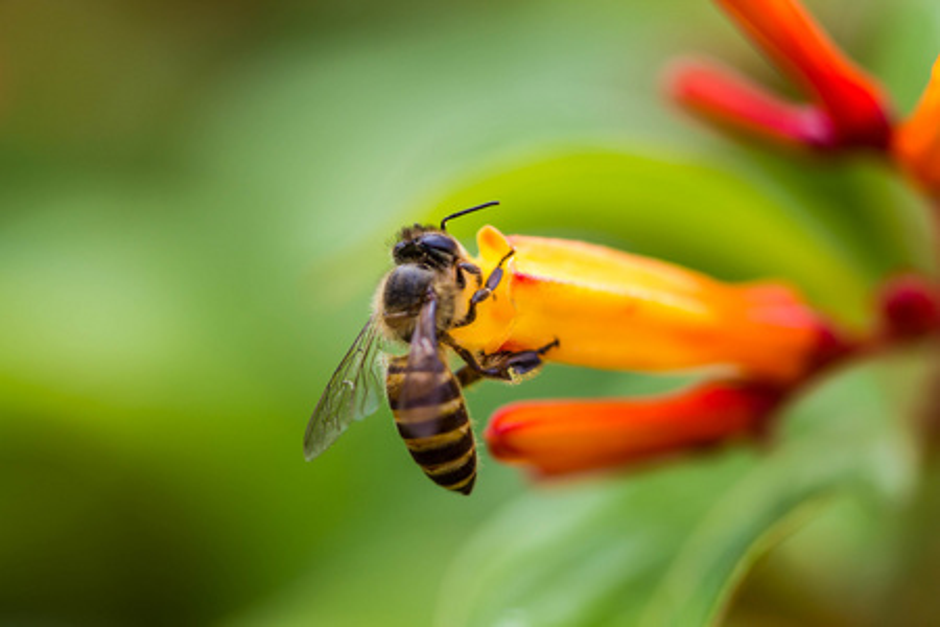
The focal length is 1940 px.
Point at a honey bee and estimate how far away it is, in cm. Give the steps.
Pixel: (425, 368)
Edge pixels: (412, 456), (458, 212)
Size in the image = √((458 − 412)² + (456 − 212)²) = 248 px
Actual size ≈ 1.1 cm
Distance = focal length × actual size ÷ size in the image = 1940 × 1.1 ÷ 248 = 8.6 cm
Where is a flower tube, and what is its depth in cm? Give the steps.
Pixel: (636, 314)
Edge pixels: (485, 302), (819, 339)
Size in the image = √((819 − 485)² + (339 − 302)²) = 336 px
Actual size ≈ 1.5 cm
Distance = focal length × actual size ÷ size in the image = 1940 × 1.5 ÷ 336 = 8.7 cm
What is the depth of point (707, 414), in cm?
9.0
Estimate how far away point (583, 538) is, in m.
0.094
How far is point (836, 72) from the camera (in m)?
0.087
